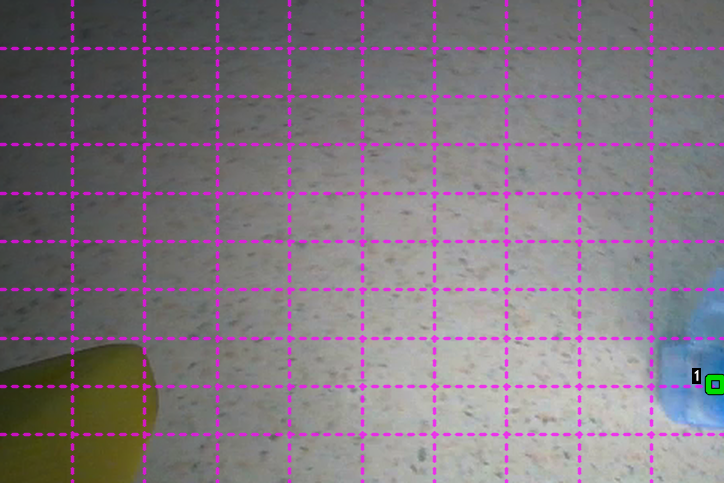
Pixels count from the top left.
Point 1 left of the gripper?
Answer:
no
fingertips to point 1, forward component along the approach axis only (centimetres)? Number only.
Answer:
15.4
